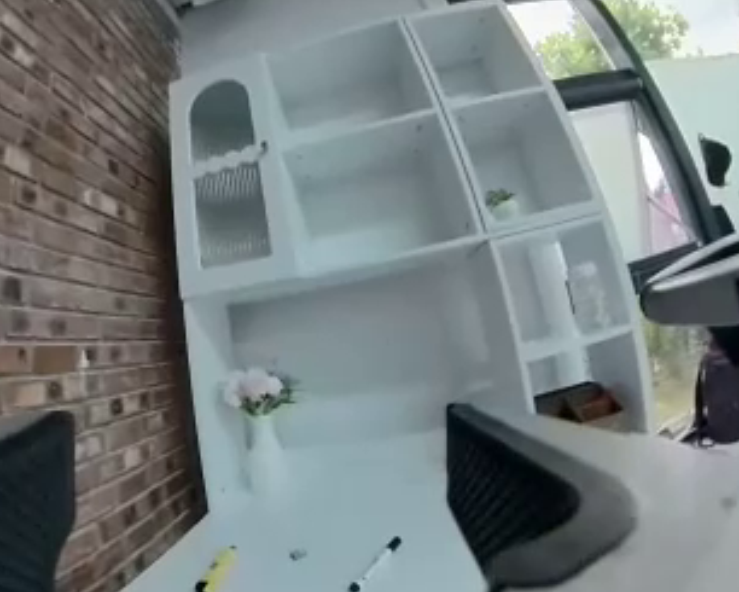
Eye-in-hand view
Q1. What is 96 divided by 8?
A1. 12

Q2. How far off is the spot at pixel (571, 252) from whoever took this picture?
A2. 36.9in.

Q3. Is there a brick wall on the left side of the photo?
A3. Yes, there is.

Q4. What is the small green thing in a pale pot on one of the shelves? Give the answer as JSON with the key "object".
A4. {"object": "potted plant"}

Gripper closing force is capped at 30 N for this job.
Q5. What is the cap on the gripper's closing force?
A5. 30 N

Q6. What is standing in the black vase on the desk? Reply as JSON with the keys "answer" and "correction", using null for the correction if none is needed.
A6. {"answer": "pale pink and white flowers with some green leaves", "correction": "the vase is white, not black"}

